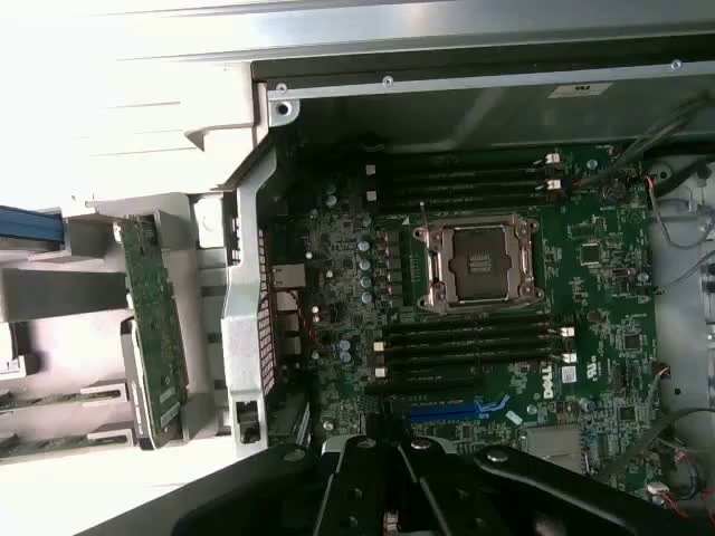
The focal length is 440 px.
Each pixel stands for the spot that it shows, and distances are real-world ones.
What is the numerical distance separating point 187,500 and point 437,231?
0.976 ft

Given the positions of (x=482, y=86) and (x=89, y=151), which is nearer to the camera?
(x=482, y=86)

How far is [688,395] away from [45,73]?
0.602 m

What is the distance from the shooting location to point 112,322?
0.360 m

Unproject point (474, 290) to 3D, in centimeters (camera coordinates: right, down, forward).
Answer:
(9.4, 1.4, 35.2)

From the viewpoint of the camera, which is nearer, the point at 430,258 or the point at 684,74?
the point at 684,74

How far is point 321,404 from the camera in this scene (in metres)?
0.354

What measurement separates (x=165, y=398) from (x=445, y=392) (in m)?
0.212

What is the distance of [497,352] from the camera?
1.158ft

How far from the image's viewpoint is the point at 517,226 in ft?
1.153

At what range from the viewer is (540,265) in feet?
1.165

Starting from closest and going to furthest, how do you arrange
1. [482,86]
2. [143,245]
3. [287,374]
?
[482,86] → [143,245] → [287,374]

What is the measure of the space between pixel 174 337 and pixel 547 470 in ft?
1.006

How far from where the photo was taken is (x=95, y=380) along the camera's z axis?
1.180 ft

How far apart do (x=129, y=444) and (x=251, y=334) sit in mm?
219

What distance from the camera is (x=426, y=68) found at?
0.686 ft

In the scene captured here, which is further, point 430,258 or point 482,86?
point 430,258

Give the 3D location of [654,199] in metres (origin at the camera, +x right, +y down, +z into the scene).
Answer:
(0.230, -0.057, 0.336)

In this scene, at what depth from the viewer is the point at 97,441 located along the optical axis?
1.134ft

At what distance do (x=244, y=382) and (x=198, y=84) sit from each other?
14.0 cm

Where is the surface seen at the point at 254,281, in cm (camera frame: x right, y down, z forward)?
(-5.1, 0.4, 21.8)

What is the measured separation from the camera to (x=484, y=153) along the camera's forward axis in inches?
13.90

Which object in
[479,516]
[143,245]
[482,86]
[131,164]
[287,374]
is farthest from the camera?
[131,164]
